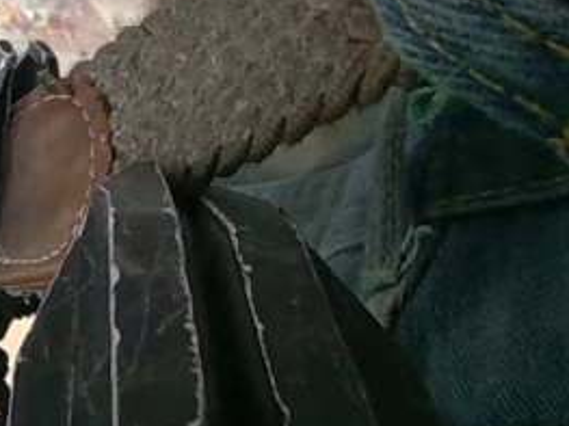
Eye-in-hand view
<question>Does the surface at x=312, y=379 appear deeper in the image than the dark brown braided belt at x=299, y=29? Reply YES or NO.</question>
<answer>NO.</answer>
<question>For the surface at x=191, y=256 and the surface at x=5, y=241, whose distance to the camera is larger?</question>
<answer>The surface at x=5, y=241.</answer>
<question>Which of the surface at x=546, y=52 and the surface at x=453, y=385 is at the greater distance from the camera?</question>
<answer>The surface at x=453, y=385.</answer>
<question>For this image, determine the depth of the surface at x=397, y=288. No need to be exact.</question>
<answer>Around 8 in.</answer>
